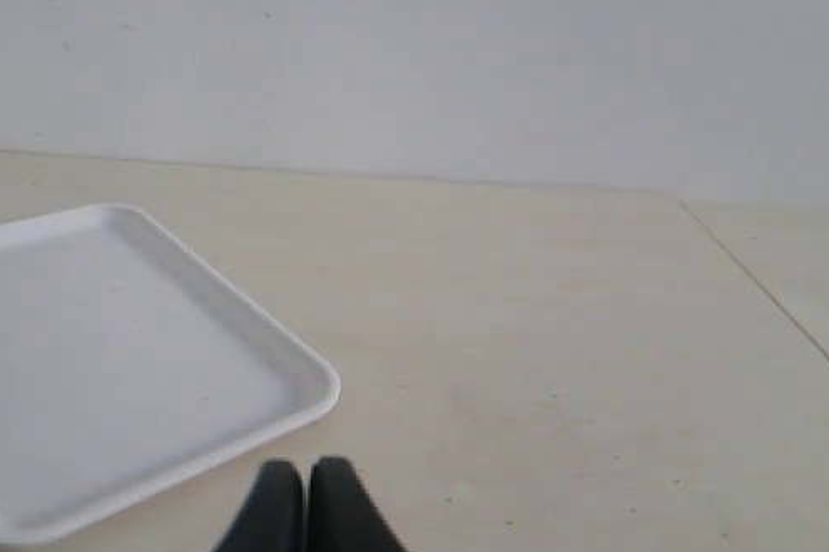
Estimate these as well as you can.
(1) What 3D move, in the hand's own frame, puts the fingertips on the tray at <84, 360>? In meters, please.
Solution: 0.120 m left / 0.116 m down / 0.308 m forward
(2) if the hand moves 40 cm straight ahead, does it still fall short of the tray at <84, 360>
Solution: No
